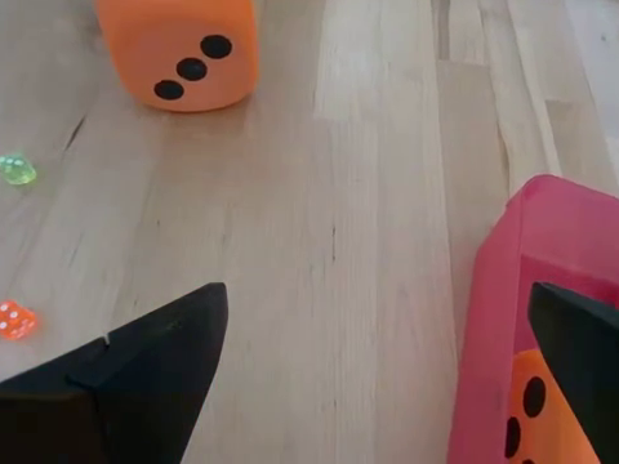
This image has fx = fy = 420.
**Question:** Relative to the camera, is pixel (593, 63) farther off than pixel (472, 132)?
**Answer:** yes

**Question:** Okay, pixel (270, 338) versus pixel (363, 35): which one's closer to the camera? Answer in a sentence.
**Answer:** Pixel (270, 338) is in front.

